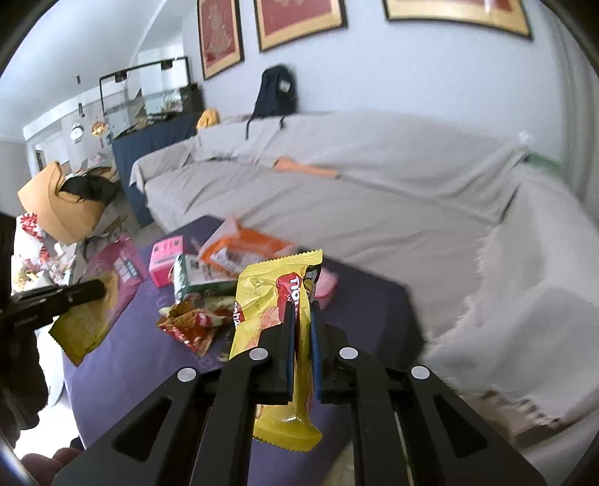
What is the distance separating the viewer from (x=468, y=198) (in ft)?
2.062

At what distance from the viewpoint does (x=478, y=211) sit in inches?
24.04

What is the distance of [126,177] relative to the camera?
1589 mm

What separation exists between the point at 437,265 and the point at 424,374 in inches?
18.19

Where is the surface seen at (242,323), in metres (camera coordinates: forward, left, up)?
(0.137, 0.036, -0.045)

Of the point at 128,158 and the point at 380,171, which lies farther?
the point at 128,158

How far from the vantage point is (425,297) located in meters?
0.383

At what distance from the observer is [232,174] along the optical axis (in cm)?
118.7

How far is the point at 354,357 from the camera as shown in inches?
2.92

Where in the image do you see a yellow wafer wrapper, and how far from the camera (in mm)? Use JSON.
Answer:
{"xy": [262, 292], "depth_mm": 141}

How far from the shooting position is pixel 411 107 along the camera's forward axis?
0.826 m

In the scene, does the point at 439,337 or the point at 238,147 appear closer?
the point at 439,337

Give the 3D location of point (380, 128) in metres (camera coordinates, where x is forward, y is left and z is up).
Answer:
(0.783, -0.316, 0.485)

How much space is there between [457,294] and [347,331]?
0.842ft

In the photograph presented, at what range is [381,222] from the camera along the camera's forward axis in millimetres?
596

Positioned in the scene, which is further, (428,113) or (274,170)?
(274,170)

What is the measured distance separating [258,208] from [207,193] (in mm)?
420

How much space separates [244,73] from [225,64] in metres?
0.291
